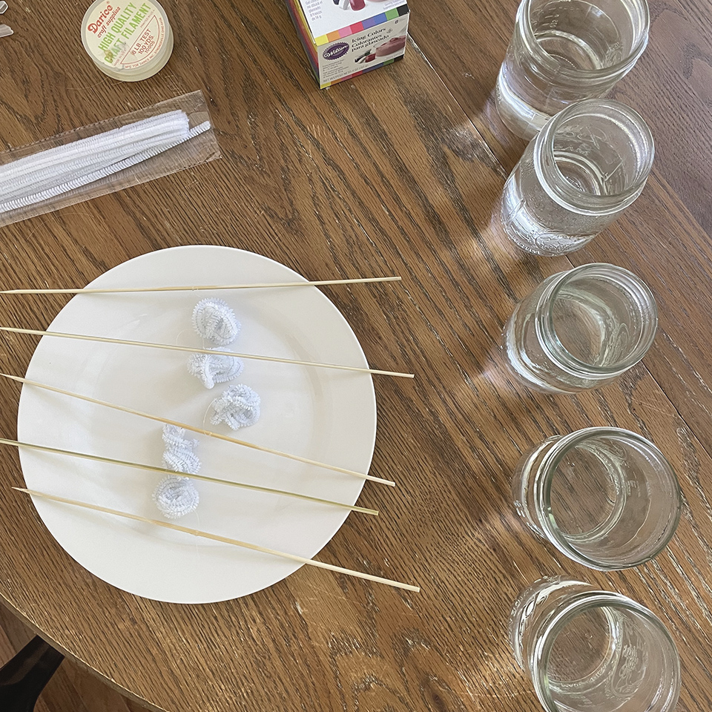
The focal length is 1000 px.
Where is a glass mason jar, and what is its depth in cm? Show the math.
Pixel: (599, 496)
Edge pixels: (515, 472), (678, 520)
Span in the image = √((678 - 515)² + (520 - 472)²) = 170 px
True span ≈ 11.4 cm
Depth = focal length × true span / span in the image = 1000 × 11.4 / 170 = 67.1 cm
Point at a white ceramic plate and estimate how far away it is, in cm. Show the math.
Pixel: (181, 397)
Edge pixels: (47, 524), (350, 328)
Span in the image = √((350 - 47)² + (524 - 328)²) = 361 px
True span ≈ 24.7 cm
Depth = focal length × true span / span in the image = 1000 × 24.7 / 361 = 68.4 cm
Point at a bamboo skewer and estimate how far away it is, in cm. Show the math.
Pixel: (220, 538)
Edge pixels: (12, 487), (419, 591)
Span in the image = √((419 - 12)² + (591 - 487)²) = 420 px
True span ≈ 28.0 cm
Depth = focal length × true span / span in the image = 1000 × 28.0 / 420 = 66.7 cm
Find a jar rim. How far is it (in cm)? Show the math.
Pixel: (546, 493)
Edge pixels: (535, 478), (679, 517)
Span in the image = √((679 - 535)² + (517 - 478)²) = 149 px
True span ≈ 9.4 cm
Depth = focal length × true span / span in the image = 1000 × 9.4 / 149 = 63.1 cm
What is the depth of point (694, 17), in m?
0.734
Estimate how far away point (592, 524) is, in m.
0.682
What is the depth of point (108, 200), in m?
0.711
